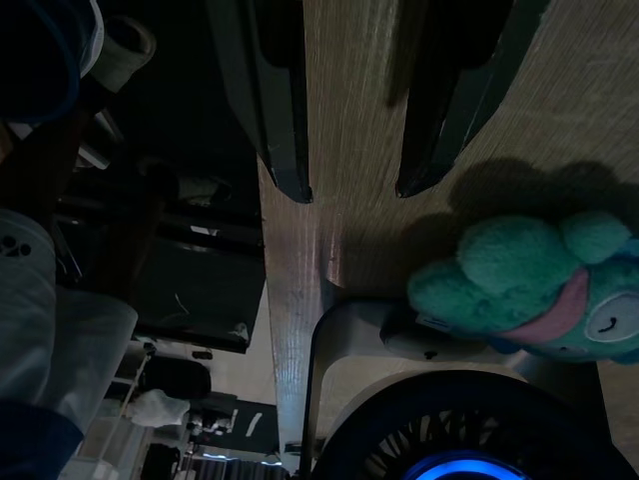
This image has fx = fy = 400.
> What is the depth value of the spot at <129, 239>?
roughly 91.5 cm
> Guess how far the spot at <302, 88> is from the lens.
roughly 7.5 cm
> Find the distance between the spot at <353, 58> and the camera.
roughly 11.9 cm
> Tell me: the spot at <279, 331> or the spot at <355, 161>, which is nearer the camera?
the spot at <355, 161>
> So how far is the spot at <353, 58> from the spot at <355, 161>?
roughly 4.1 cm
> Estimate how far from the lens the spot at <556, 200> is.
roughly 16.0 cm
